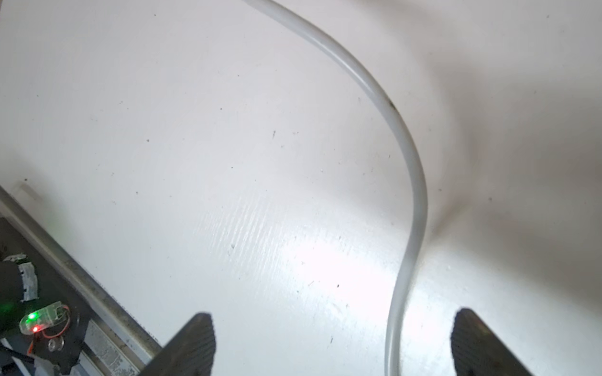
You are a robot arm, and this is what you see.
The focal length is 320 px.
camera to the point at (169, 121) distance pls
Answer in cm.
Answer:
Around 27.9 cm.
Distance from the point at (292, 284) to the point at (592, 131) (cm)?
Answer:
Just about 18.4 cm.
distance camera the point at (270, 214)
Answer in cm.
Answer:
Approximately 23.0 cm.
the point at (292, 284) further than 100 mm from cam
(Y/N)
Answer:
Y
